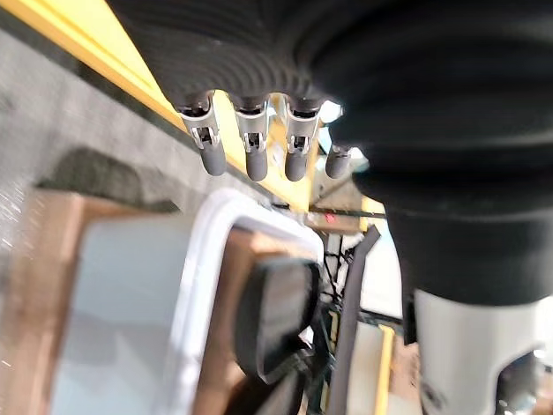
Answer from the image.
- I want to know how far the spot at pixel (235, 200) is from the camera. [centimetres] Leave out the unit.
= 31.4
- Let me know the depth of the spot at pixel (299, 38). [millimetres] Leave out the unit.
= 61
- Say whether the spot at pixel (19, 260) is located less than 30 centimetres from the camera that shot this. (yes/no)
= No.
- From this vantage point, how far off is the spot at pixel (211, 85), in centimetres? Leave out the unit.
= 9.1
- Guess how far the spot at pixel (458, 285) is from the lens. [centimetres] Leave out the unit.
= 5.7
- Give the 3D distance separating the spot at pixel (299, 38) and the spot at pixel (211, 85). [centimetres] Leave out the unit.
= 4.1
